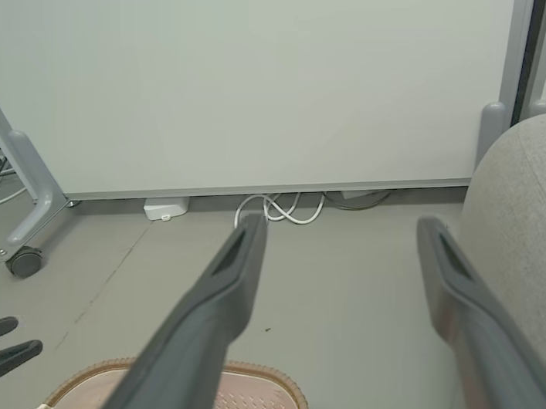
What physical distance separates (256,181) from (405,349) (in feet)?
1.514

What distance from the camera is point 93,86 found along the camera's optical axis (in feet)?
2.536

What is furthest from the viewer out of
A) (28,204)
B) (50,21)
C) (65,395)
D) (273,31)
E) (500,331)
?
(28,204)

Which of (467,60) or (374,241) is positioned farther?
(374,241)

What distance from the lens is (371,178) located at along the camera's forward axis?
2.524 ft

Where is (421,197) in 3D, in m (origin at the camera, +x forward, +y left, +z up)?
(0.821, -0.336, 0.015)

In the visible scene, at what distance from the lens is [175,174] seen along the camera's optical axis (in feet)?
2.846

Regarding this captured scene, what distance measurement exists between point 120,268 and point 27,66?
0.418 meters

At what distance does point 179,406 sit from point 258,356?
0.573 meters

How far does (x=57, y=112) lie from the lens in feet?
2.717

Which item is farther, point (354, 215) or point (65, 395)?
point (354, 215)

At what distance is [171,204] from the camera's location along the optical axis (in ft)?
3.085

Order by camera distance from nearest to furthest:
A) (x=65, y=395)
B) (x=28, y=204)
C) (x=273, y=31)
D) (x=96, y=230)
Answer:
(x=65, y=395), (x=273, y=31), (x=96, y=230), (x=28, y=204)

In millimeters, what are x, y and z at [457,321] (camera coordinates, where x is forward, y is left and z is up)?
(70, -36, -23)

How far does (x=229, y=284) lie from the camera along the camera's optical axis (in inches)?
3.29

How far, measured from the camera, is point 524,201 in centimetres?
29.2

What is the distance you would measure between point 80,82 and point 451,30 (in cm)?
67.4

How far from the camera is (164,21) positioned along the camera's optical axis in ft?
2.180

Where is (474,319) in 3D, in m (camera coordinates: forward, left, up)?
(0.066, -0.038, -0.022)

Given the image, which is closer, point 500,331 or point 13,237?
point 500,331

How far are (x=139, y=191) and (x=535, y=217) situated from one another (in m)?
0.825

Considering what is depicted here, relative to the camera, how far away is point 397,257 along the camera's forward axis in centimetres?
69.8

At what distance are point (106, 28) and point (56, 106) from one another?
0.216m
